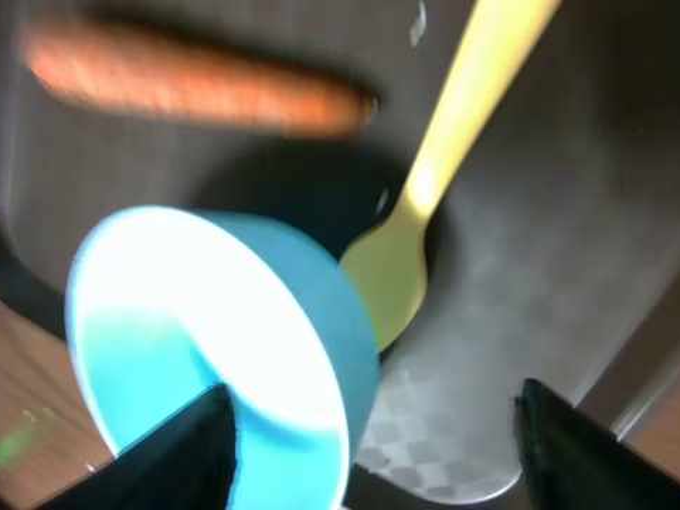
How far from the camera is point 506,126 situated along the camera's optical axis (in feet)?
0.478

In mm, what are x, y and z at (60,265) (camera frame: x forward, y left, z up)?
(234, 138, -5)

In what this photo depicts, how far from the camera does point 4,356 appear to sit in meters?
0.271

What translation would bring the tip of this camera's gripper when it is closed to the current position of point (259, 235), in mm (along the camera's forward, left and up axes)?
(43, 29, 40)

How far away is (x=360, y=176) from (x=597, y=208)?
0.081 metres

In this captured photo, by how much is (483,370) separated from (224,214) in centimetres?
12.1

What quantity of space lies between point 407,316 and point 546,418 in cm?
9.7

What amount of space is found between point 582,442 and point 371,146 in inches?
4.75

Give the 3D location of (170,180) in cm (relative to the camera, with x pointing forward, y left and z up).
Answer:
(19.6, 7.0, 3.1)

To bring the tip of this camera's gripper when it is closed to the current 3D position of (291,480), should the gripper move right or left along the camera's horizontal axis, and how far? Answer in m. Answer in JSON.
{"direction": "left", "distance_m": 0.024}

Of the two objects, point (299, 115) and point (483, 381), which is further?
point (483, 381)

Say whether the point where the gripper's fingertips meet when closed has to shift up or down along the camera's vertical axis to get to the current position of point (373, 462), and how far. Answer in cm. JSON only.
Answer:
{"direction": "down", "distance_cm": 5.9}

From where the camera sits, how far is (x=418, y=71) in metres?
0.150

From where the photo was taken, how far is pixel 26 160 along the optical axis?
22.0 cm

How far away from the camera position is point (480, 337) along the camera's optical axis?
17.0 centimetres

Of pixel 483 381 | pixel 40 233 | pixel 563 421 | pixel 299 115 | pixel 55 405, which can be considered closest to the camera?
pixel 563 421

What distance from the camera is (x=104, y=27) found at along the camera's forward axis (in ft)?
0.553

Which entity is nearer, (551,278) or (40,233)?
(551,278)

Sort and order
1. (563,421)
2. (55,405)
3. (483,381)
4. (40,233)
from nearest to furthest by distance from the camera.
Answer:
1. (563,421)
2. (483,381)
3. (40,233)
4. (55,405)

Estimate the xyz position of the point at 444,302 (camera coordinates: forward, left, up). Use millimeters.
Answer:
(171, -39, -18)

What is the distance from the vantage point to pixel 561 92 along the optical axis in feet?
0.452

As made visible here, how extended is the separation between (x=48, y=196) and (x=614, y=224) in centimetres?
23.9

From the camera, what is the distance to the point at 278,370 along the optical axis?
0.191 meters

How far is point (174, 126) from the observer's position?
18.8 cm

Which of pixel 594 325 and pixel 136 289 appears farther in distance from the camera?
pixel 136 289

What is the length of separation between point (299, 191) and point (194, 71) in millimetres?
55

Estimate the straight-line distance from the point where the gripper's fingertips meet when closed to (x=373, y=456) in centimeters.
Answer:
12.3
